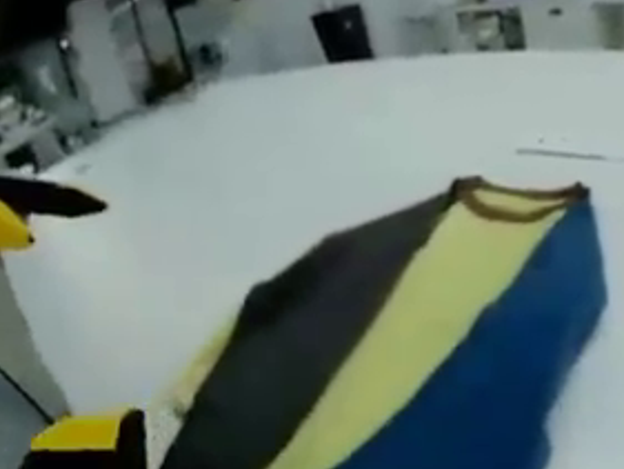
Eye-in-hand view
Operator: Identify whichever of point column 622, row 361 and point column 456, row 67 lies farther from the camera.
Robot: Point column 456, row 67
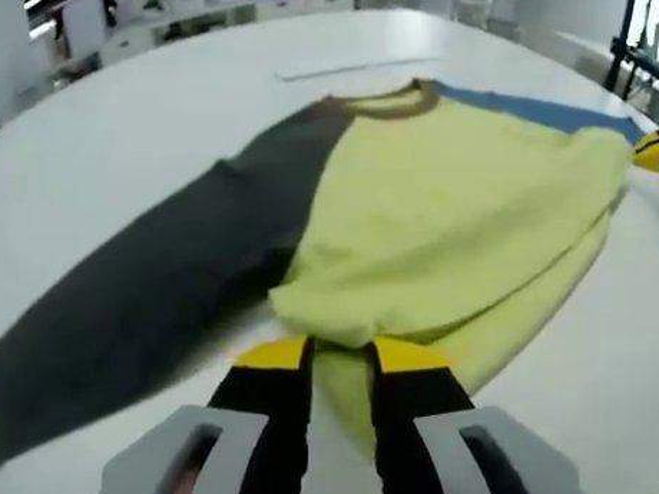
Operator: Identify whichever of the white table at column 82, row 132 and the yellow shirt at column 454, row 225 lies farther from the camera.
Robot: The white table
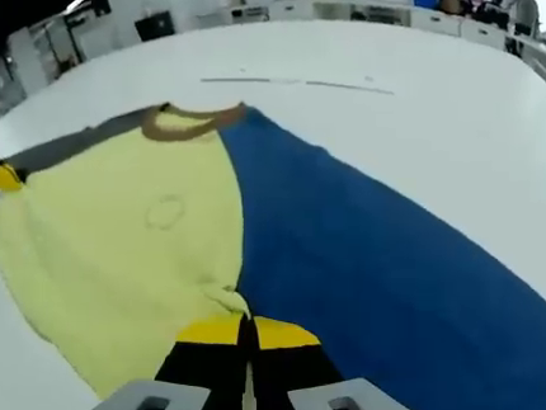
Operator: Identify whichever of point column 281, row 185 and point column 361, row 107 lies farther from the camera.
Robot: Point column 361, row 107
